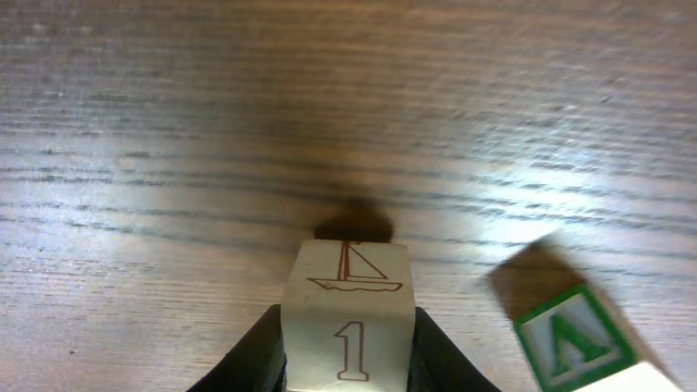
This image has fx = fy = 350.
How far off is the surface at <504, 298> from whoever took this picture? I need it in mm. -> Looks like 123 millimetres.
If you stretched a string from the surface at <179, 161> straight to the surface at <612, 131>, how long would it be? I need it in mm. -> Estimated: 112 millimetres.
Which is the far one, the surface at <278, 340> or the surface at <436, 208>? -> Probably the surface at <436, 208>.
What's the z-distance of the surface at <526, 99> from the camera? I need it in mm. -> It's roughly 84 millimetres from the lens.
Estimate how far from the lens the surface at <462, 206> is. I need it in mm. -> Approximately 101 millimetres.
depth from camera for the surface at <179, 161>
I need it in mm. -> 94 millimetres, roughly.
From the camera, how far is the surface at <612, 131>? I need it in mm. -> The depth is 88 millimetres.
